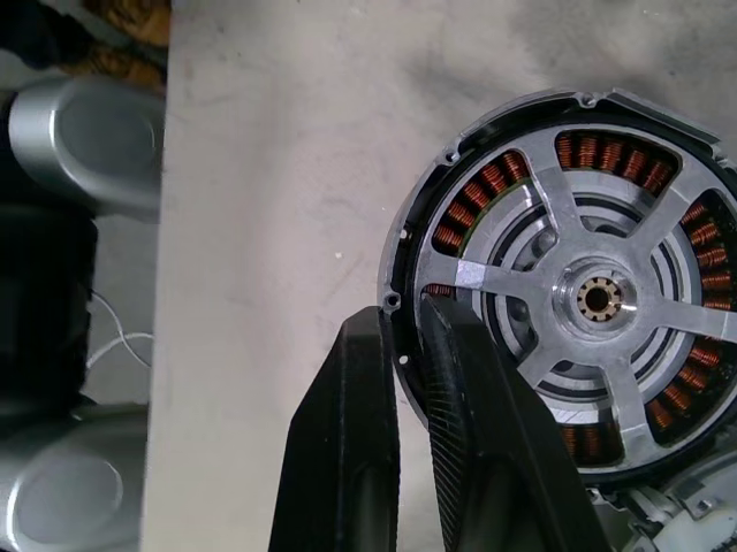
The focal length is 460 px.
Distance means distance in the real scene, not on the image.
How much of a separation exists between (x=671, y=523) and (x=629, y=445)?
19mm

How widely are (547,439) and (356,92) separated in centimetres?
13.6

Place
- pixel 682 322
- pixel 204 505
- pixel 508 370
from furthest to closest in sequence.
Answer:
pixel 204 505 → pixel 682 322 → pixel 508 370

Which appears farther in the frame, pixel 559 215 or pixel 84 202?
pixel 84 202

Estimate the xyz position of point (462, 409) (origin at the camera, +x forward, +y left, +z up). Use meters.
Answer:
(0.064, -0.014, -0.019)

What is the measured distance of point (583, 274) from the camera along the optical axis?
0.332ft

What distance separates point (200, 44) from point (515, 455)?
175 mm

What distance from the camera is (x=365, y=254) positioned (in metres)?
0.156

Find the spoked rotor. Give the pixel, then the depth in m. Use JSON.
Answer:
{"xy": [599, 304], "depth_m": 0.103}

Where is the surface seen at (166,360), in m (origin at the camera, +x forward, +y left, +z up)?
(0.159, 0.069, -0.030)

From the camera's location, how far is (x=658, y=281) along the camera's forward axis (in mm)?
107

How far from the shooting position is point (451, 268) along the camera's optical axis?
107mm

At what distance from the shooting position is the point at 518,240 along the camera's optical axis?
10.9 cm

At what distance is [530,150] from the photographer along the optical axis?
10.6 cm

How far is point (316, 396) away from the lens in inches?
2.65

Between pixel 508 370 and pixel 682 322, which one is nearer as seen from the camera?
pixel 508 370

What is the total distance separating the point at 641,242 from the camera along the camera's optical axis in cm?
10.3

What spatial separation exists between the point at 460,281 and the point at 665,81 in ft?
0.359
